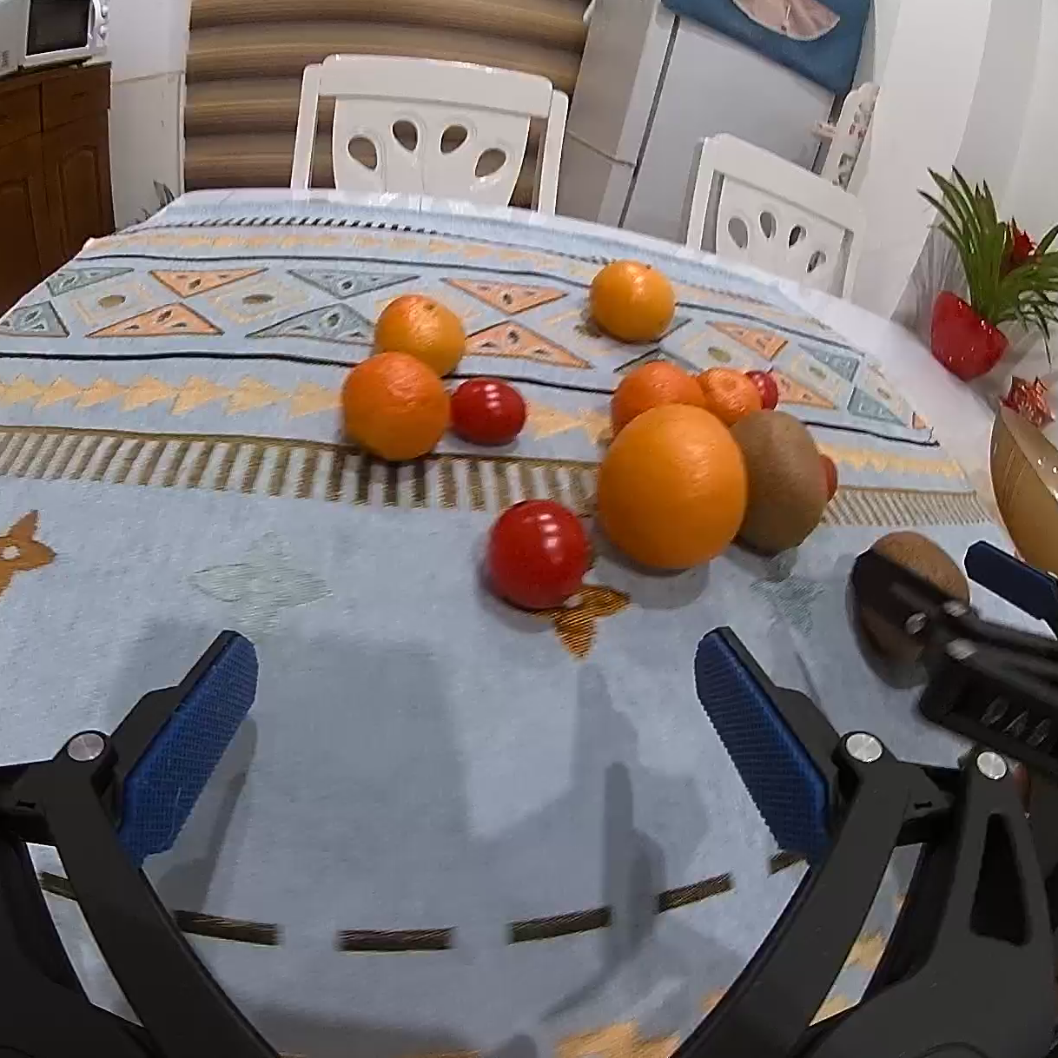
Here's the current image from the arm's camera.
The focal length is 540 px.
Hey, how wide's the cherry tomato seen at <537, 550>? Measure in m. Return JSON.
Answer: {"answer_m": 0.032}
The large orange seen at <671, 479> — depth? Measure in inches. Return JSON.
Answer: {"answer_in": 6.4}
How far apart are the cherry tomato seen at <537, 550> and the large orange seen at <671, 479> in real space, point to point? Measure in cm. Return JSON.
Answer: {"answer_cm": 4.9}
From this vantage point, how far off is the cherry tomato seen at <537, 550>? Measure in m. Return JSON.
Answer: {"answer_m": 0.157}
